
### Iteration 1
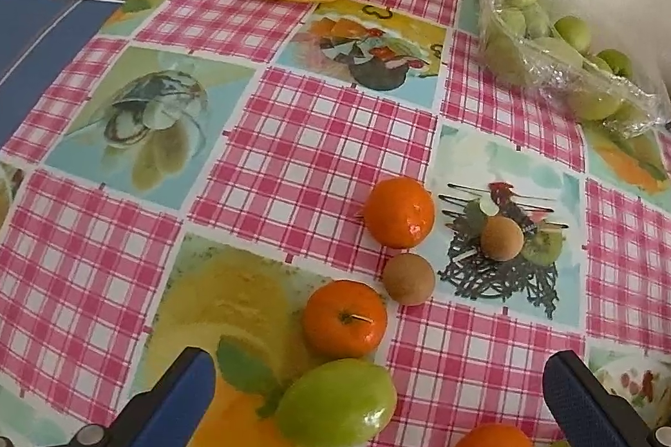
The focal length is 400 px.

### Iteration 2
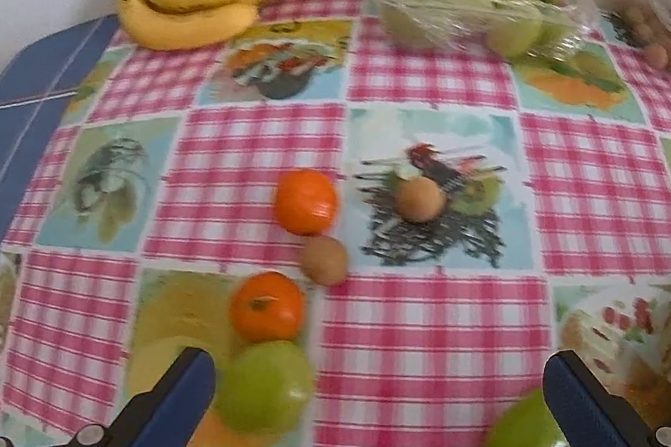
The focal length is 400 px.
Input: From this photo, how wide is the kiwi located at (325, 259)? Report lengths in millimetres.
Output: 25 millimeters.
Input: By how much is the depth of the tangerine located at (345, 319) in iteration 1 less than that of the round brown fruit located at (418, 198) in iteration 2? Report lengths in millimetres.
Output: 49 millimeters.
